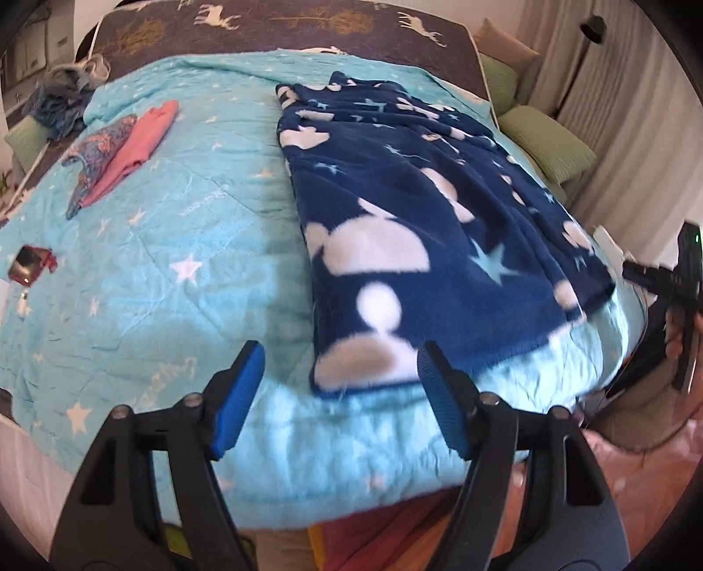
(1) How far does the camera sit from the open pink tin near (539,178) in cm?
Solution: I can't spot any open pink tin.
(2) Where along the depth axis is the spot at (385,195), counting from the camera in cm?
Solution: 20.5 centimeters
(3) At which pixel can you see the turquoise star-print quilt, and how far away, in cm?
Solution: (166,246), 18.5 centimeters
